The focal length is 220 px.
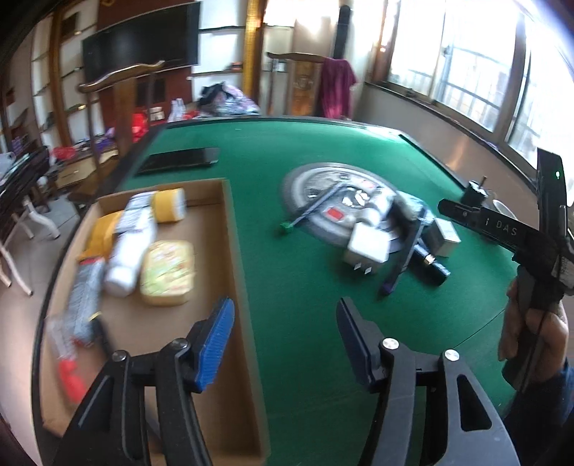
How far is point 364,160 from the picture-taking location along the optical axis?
438mm

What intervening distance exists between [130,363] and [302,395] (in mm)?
134

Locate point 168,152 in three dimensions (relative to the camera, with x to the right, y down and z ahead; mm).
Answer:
(-238, -182, 380)

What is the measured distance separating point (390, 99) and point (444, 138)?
643 millimetres

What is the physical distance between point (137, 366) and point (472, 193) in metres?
0.578

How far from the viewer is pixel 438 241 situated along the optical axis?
0.251m

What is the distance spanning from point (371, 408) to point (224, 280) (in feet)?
0.593

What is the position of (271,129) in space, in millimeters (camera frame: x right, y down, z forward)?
(-36, -291, 517)

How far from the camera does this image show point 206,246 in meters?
0.233

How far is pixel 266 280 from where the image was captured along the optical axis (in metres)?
0.217

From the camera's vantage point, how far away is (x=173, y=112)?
141.1 cm

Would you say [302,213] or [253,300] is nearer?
[253,300]

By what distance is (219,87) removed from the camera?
1365 mm

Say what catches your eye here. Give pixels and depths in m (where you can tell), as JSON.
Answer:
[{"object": "white bottle", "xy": [129, 258], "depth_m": 0.175}, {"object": "red number candle", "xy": [70, 380]}, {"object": "yellow roll", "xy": [169, 204], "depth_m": 0.228}, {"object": "white charger", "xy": [366, 247], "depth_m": 0.226}, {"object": "grey carton", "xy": [84, 290]}, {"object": "cardboard box", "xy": [230, 272]}]

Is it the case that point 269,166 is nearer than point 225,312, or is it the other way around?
point 225,312

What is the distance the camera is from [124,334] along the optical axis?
150 millimetres

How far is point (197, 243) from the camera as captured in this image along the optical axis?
0.766 ft

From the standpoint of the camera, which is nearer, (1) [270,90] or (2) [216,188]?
(2) [216,188]
